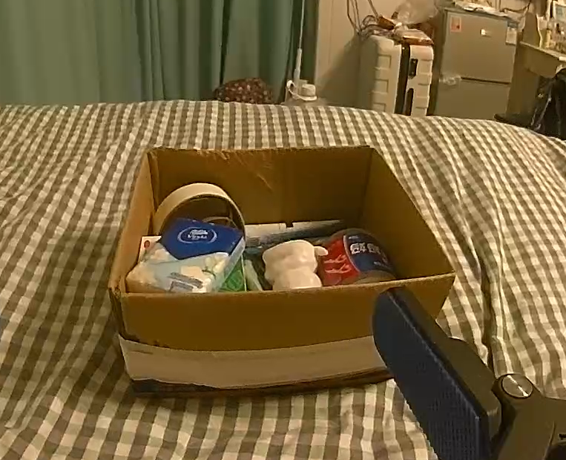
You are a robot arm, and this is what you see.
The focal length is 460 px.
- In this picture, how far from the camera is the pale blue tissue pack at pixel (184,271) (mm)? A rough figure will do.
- 273 mm
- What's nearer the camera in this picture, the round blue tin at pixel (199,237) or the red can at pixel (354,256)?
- the round blue tin
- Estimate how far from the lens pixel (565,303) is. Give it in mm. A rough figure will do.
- 388 mm
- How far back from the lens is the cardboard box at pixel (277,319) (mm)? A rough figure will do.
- 267 mm
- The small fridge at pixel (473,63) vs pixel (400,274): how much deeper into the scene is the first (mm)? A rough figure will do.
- 1492 mm
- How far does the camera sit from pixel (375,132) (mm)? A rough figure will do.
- 661 mm
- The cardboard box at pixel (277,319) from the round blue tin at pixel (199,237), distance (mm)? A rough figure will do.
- 78 mm
